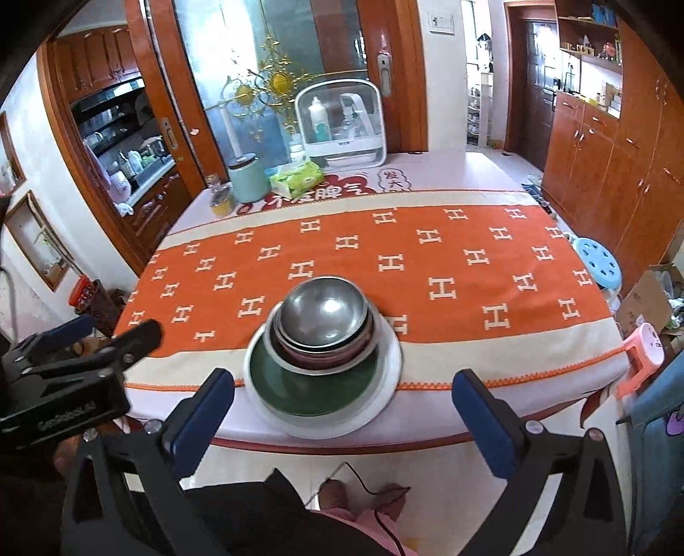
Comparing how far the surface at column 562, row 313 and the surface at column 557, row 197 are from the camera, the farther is the surface at column 557, row 197.
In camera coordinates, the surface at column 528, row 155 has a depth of 2257 millimetres.
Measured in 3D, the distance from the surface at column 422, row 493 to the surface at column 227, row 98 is 1615 millimetres.
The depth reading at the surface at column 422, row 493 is 743 millimetres.
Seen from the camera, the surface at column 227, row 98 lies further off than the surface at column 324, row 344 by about 381 millimetres.
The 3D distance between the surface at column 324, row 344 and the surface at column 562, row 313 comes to 419 millimetres.
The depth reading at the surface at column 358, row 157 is 737 millimetres.
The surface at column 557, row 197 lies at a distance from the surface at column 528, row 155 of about 1211 millimetres.
